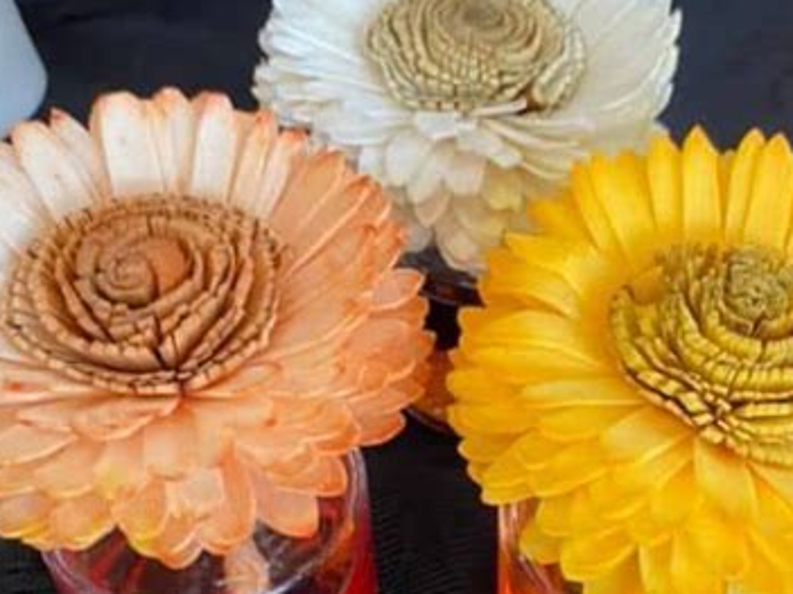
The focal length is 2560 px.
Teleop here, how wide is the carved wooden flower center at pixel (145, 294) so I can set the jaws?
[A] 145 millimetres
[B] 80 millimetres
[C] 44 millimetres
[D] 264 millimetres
C
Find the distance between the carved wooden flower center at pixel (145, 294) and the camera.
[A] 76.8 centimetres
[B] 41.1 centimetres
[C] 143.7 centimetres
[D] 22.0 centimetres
B
